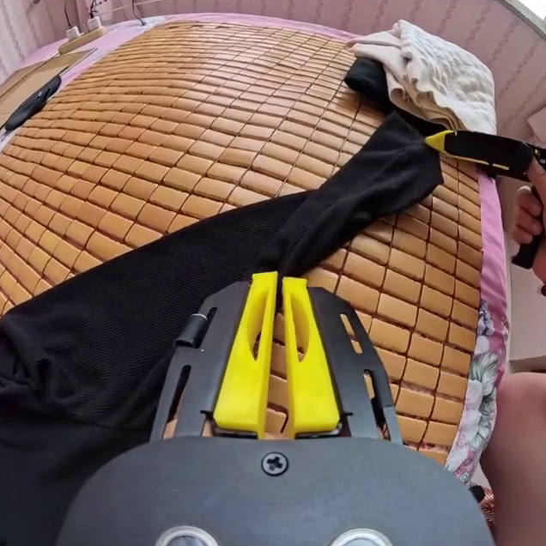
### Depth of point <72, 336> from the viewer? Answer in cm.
21.2cm.

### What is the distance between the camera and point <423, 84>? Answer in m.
0.272m.

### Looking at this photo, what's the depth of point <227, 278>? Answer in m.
0.237m.

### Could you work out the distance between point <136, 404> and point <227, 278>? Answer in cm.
15.3cm.

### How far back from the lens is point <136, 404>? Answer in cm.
18.7cm.

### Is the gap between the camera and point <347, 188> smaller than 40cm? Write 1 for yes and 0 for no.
1

